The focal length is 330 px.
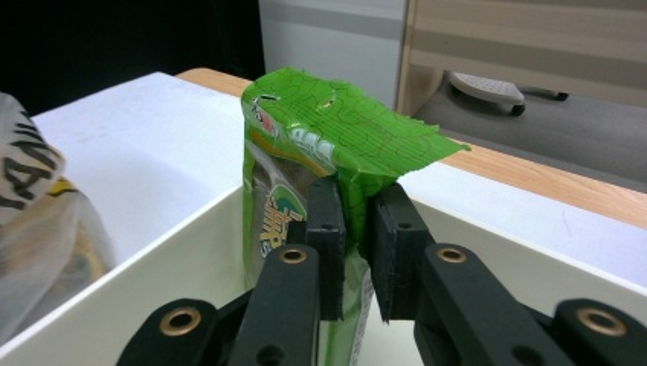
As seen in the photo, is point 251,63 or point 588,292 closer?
point 588,292

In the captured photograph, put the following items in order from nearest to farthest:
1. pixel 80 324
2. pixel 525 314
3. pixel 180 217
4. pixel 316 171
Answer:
1. pixel 525 314
2. pixel 316 171
3. pixel 80 324
4. pixel 180 217

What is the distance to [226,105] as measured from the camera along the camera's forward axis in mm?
444

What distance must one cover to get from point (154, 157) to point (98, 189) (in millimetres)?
62

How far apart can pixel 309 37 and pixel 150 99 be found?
3.815ft

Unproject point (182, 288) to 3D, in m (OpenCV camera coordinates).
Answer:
(-0.074, 0.056, 0.175)

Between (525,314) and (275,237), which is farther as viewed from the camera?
(275,237)

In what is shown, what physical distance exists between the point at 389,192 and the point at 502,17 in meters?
1.259

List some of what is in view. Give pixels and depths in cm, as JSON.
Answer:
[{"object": "tray wall", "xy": [183, 252], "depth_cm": 16.8}]

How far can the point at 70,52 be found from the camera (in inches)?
43.62

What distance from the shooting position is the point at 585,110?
1593 millimetres

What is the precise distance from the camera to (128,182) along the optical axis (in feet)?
1.055

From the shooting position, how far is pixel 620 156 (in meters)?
1.305

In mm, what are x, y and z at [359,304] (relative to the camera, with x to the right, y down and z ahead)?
(12, 40, 109)

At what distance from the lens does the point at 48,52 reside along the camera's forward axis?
106.0cm

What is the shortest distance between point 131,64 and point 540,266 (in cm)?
148.1

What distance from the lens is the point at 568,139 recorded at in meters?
1.408

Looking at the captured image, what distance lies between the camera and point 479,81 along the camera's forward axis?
1.642m
